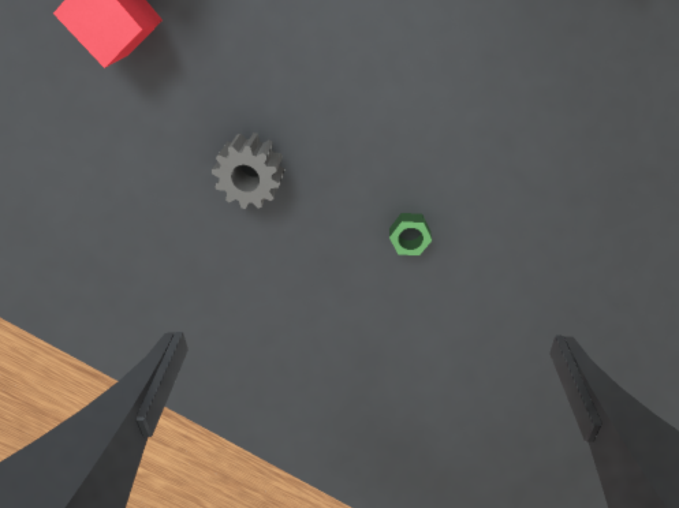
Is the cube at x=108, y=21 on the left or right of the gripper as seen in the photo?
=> Left.
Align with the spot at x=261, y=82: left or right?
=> Left.
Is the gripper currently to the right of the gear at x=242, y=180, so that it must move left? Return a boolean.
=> True
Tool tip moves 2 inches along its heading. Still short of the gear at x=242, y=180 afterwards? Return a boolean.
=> True
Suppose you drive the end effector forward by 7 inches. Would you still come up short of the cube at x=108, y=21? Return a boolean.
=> False
